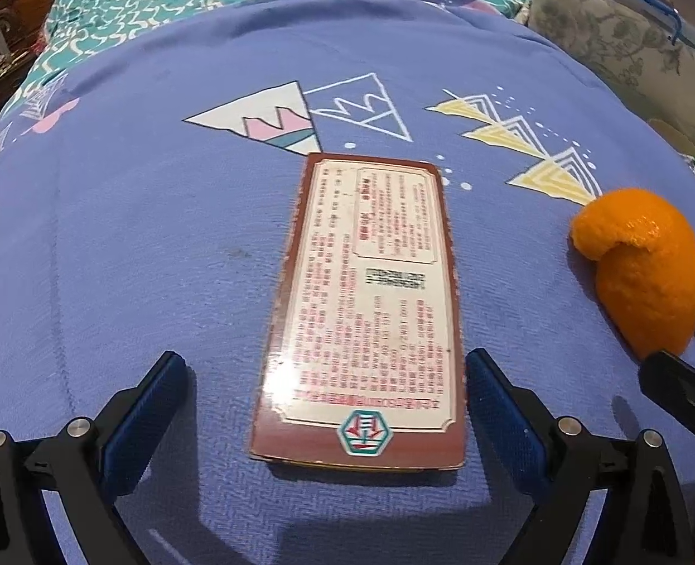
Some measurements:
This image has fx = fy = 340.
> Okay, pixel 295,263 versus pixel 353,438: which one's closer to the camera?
Pixel 353,438.
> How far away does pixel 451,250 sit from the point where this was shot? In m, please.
Approximately 0.117 m.
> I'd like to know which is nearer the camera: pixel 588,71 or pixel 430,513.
Pixel 430,513.
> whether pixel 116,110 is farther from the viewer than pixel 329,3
Nope.
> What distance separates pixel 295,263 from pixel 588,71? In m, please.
Approximately 0.447 m.
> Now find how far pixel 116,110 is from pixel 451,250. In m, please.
Approximately 0.287 m.
